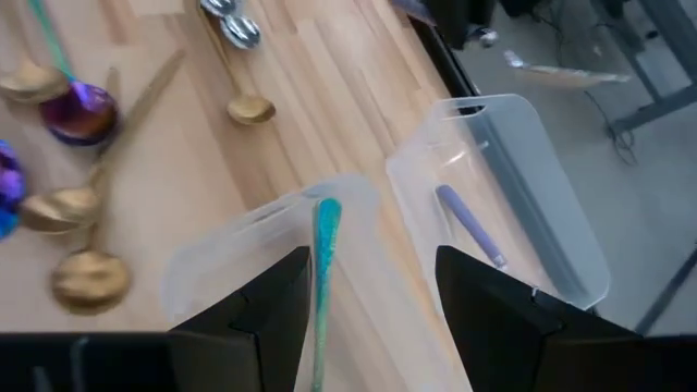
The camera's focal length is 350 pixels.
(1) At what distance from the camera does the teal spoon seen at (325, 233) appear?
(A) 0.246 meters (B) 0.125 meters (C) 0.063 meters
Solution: A
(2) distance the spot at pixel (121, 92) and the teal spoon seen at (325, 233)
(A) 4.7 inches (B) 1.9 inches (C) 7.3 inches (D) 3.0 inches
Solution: C
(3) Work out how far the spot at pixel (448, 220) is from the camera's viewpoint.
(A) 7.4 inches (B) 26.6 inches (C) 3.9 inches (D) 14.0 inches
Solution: D
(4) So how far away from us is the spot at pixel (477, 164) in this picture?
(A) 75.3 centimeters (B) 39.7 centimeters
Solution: B
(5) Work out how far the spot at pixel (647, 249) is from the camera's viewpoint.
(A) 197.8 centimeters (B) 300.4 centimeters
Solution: A
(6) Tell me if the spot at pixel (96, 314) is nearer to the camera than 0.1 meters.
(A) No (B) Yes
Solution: A
